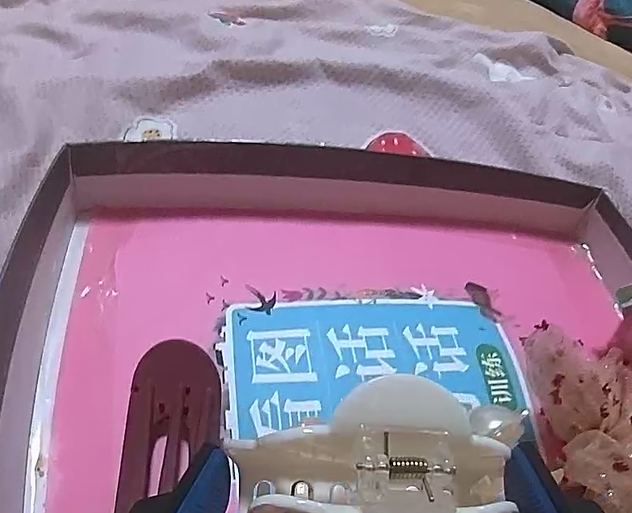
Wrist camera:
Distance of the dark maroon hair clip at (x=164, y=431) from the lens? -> ~5.9 inches
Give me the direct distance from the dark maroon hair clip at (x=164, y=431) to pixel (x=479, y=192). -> ~7.9 inches
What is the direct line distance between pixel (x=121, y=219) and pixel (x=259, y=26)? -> ~10.2 inches
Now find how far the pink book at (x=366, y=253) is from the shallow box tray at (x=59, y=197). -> ~5.8 inches
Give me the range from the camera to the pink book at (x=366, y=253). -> ~9.5 inches
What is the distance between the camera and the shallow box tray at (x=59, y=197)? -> ~8.0 inches
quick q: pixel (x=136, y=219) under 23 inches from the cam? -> yes
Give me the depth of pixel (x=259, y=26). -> ~16.0 inches
